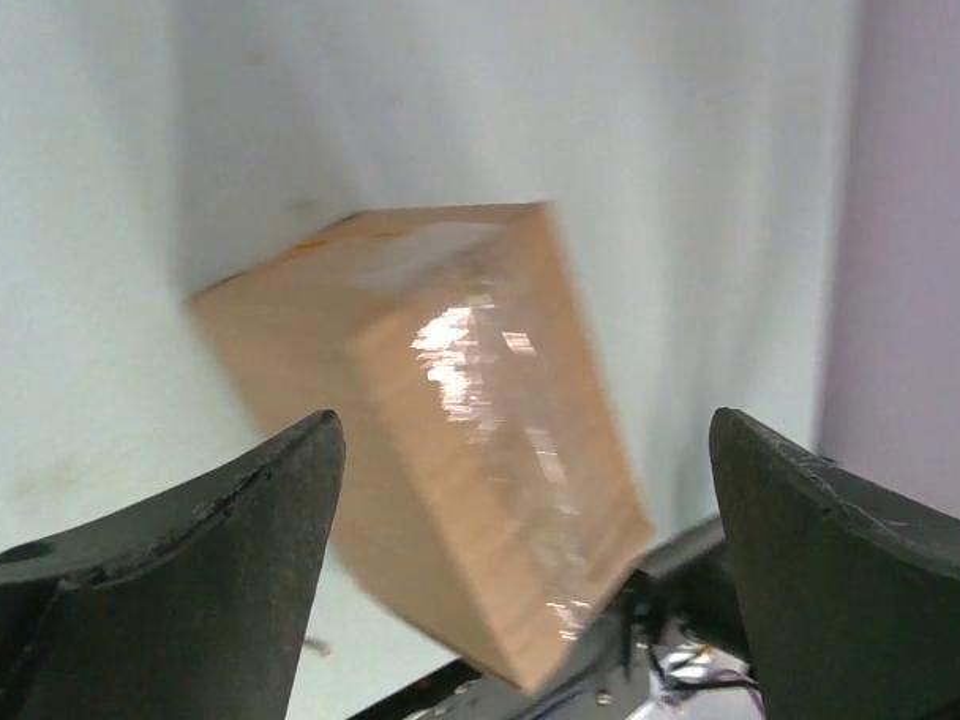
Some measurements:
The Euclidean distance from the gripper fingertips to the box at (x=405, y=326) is 71 mm.
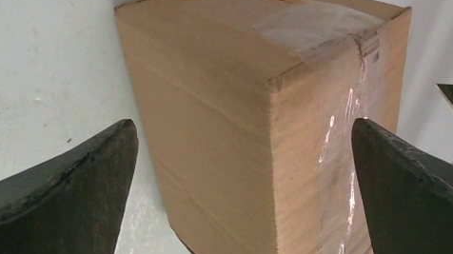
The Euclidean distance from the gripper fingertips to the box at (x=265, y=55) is 28 mm.
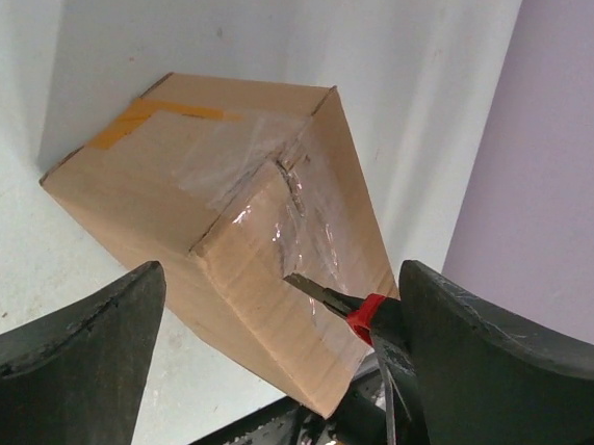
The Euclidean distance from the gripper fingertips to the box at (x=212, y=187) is 46 mm.
